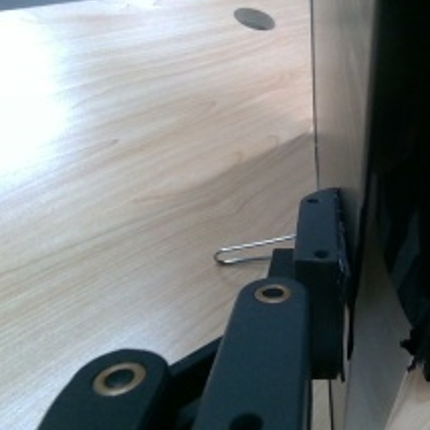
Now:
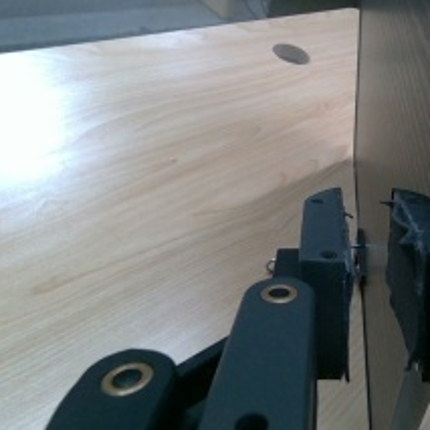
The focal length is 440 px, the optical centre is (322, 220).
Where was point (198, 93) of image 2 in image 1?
[147, 65]
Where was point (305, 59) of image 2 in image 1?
[270, 25]
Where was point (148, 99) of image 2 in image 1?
[88, 73]
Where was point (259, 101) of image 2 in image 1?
[216, 72]
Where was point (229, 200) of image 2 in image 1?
[176, 184]
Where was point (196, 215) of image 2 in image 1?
[138, 201]
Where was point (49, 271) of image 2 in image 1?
out of view
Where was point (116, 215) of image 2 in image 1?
[43, 204]
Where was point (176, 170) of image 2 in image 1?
[117, 152]
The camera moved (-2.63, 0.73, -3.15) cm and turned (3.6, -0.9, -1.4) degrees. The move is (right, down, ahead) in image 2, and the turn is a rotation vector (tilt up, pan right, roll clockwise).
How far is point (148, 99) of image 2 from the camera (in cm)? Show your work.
Match in image 1: (88, 73)
Lens distortion: small
Without the rotation = (88, 73) rotated by (-3.6, 0.9, 1.4) degrees = (104, 99)
Shift in x = 104 - 148 = -44 px
Pixels from centre = 104 - 322 = -218 px
Depth = (focal length * move right - pixels from centre * move ahead) / shift = (440 * (-2.63) - (-218) * (-3.15)) / (-44) = (-1157.2 - 686.7) / (-44) = -1843.9 / (-44) = 41.9 cm
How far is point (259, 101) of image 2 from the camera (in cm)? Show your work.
Match in image 1: (216, 72)
Lens distortion: small
Without the rotation = (216, 72) rotated by (-3.6, 0.9, 1.4) degrees = (228, 100)
Shift in x = 228 - 259 = -31 px
Pixels from centre = 228 - 322 = -94 px
Depth = (focal length * move right - pixels from centre * move ahead) / shift = (440 * (-2.63) - (-94) * (-3.15)) / (-31) = (-1157.2 - 296.1) / (-31) = -1453.3 / (-31) = 46.9 cm
